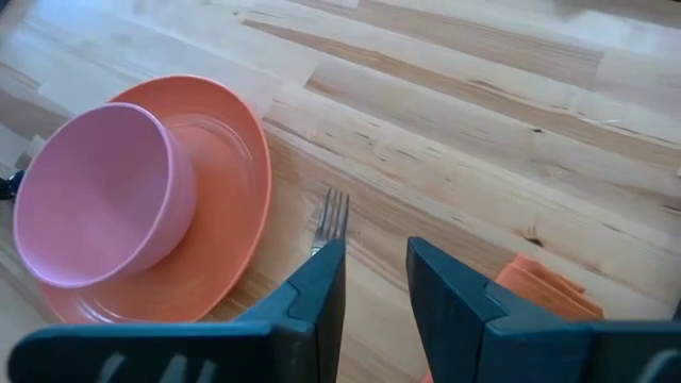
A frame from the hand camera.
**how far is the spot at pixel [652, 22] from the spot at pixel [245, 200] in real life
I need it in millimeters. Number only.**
380

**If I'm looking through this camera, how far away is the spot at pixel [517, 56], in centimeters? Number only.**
30.6

